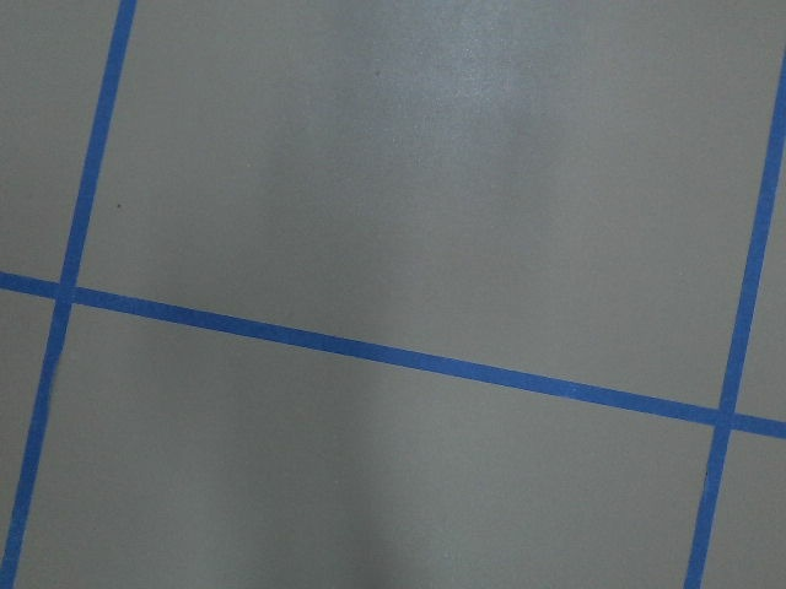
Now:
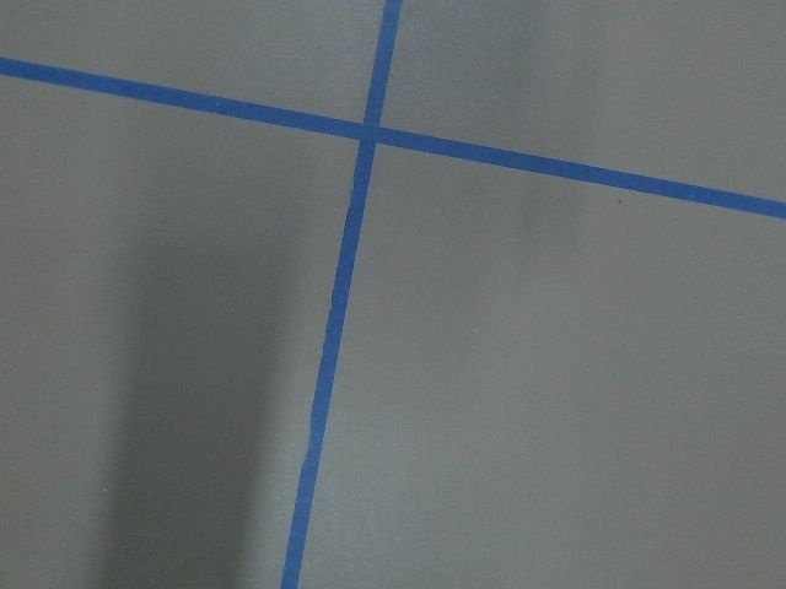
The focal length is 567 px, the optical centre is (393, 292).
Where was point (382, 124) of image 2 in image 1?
[734, 408]
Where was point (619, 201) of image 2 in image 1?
out of view
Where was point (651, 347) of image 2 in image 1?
out of view
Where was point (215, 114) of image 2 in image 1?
[569, 397]
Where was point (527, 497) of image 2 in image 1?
out of view
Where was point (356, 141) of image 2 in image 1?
[708, 425]
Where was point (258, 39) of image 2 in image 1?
[613, 323]
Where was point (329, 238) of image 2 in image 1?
[679, 523]
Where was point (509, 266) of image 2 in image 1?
out of view
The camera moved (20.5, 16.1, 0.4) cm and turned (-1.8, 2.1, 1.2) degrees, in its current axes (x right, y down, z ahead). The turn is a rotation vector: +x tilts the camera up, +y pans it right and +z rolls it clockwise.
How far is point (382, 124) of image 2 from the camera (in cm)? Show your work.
In image 1: (734, 408)
Lens distortion: small
With the camera's turn undone = (734, 408) rotated by (1.8, -2.1, -1.2) degrees = (707, 381)
Shift in x = 707 - 382 = 325 px
Pixels from centre = 707 - 393 = 314 px
Depth = (focal length * move right - pixels from centre * move ahead) / shift = (567 * 20.5 - 314 * 0.4) / 325 = (11623.5 - 125.6) / 325 = 11497.9 / 325 = 35.4 cm
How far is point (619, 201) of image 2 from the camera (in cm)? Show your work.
In image 1: out of view, so can't triangulate
Depth: about 36.3 cm
